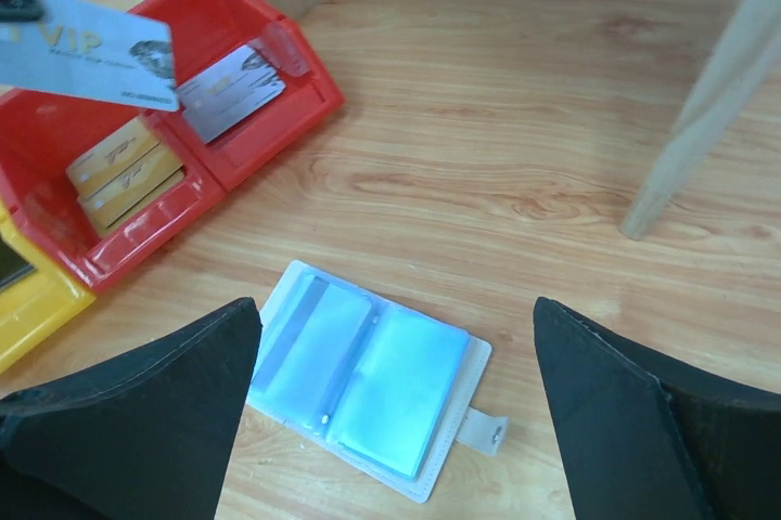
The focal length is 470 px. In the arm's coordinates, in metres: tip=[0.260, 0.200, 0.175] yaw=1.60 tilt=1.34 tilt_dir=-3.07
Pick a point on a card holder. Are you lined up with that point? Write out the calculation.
Card holder: pixel (397, 395)
Spot straight below the gripper: (435, 397)
Gap right in the picture ~ -0.024 m
Gap up in the picture ~ 0.002 m
Picture right, in the arm's axes = (cos(yaw), sin(yaw)) = (cos(1.60), sin(1.60)) = (-0.029, 1.000)
Picture up, in the arm's axes = (-sin(yaw), cos(yaw)) = (-1.000, -0.029)
Move = gap right * picture right + gap up * picture up = -0.024 * (-0.029, 1.000) + 0.002 * (-1.000, -0.029) = (-0.001, -0.024) m
Goal = tip + move = (0.260, 0.200) + (-0.001, -0.024) = (0.259, 0.176) m
Distance to move = sqrt((-0.001)**2 + (-0.024)**2) = 0.024 m
Lined up (within 0.02 m)? 0.024 >= 0.02, so no
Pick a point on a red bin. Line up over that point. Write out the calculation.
Red bin: pixel (256, 144)
Spot straight below the gripper: (435, 397)
Gap right in the picture ~ -0.129 m
Gap up in the picture ~ 0.190 m
Picture right, in the arm's axes = (cos(yaw), sin(yaw)) = (cos(1.60), sin(1.60)) = (-0.029, 1.000)
Picture up, in the arm's axes = (-sin(yaw), cos(yaw)) = (-1.000, -0.029)
Move = gap right * picture right + gap up * picture up = -0.129 * (-0.029, 1.000) + 0.190 * (-1.000, -0.029) = (-0.186, -0.135) m
Goal = tip + move = (0.260, 0.200) + (-0.186, -0.135) = (0.074, 0.065) m
Distance to move = sqrt((-0.186)**2 + (-0.135)**2) = 0.230 m
Already lined up (within 0.02 m)? 0.230 >= 0.02, so no
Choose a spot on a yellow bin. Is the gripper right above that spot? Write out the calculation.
Yellow bin: pixel (7, 325)
Spot straight below the gripper: (435, 397)
Gap right in the picture ~ -0.293 m
Gap up in the picture ~ 0.051 m
Picture right, in the arm's axes = (cos(yaw), sin(yaw)) = (cos(1.60), sin(1.60)) = (-0.029, 1.000)
Picture up, in the arm's axes = (-sin(yaw), cos(yaw)) = (-1.000, -0.029)
Move = gap right * picture right + gap up * picture up = -0.293 * (-0.029, 1.000) + 0.051 * (-1.000, -0.029) = (-0.043, -0.294) m
Goal = tip + move = (0.260, 0.200) + (-0.043, -0.294) = (0.217, -0.094) m
Distance to move = sqrt((-0.043)**2 + (-0.294)**2) = 0.297 m
Lined up (within 0.02 m)? 0.297 >= 0.02, so no
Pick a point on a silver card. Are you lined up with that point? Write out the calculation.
Silver card: pixel (77, 52)
Spot straight below the gripper: (435, 397)
Gap right in the picture ~ -0.158 m
Gap up in the picture ~ 0.149 m
Picture right, in the arm's axes = (cos(yaw), sin(yaw)) = (cos(1.60), sin(1.60)) = (-0.029, 1.000)
Picture up, in the arm's axes = (-sin(yaw), cos(yaw)) = (-1.000, -0.029)
Move = gap right * picture right + gap up * picture up = -0.158 * (-0.029, 1.000) + 0.149 * (-1.000, -0.029) = (-0.144, -0.162) m
Goal = tip + move = (0.260, 0.200) + (-0.144, -0.162) = (0.116, 0.038) m
Distance to move = sqrt((-0.144)**2 + (-0.162)**2) = 0.217 m
Lined up (within 0.02 m)? 0.217 >= 0.02, so no
